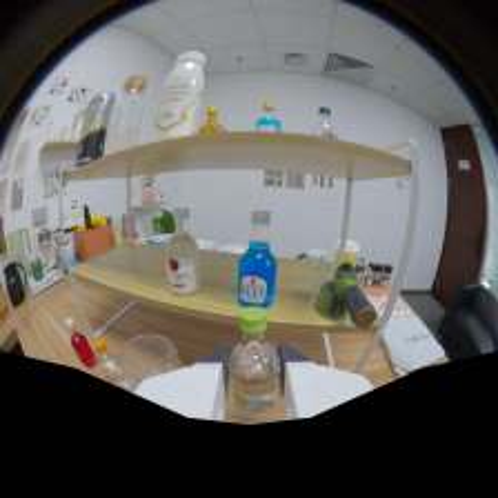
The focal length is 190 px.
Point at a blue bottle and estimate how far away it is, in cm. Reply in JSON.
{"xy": [259, 265], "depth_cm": 18.3}
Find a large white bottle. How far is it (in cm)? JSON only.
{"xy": [183, 92], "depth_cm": 14.4}
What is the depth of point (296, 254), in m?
2.024
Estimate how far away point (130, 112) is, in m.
0.165
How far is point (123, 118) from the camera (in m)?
0.164
